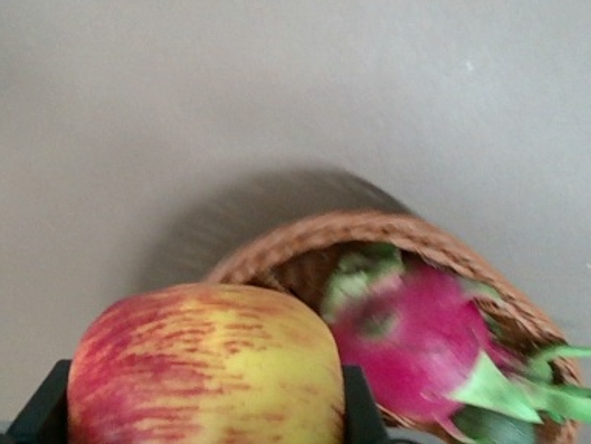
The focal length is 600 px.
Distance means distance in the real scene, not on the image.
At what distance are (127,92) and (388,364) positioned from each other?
0.783 feet

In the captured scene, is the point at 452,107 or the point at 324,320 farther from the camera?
the point at 452,107

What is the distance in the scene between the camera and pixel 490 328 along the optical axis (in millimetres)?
433

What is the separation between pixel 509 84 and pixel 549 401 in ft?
0.725

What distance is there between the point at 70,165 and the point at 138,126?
0.054 metres

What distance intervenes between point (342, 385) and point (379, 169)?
31.8 centimetres

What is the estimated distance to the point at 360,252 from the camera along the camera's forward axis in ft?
1.342

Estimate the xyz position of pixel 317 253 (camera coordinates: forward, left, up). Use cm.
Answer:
(42.5, -1.4, -2.2)

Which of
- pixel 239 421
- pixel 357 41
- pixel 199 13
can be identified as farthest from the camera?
pixel 357 41

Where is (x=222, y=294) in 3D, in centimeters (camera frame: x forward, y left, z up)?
(13.4, 1.6, -1.6)

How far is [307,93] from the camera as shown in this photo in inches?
16.06

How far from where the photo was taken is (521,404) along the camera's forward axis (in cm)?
39.0

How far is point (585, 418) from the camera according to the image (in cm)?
44.8

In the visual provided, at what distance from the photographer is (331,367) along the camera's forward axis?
5.31 inches

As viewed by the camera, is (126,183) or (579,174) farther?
(579,174)

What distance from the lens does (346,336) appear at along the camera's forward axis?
388 mm

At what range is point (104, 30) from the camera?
36.4 cm

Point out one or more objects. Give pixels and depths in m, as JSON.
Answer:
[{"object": "streaked apple", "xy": [205, 412], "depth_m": 0.114}]
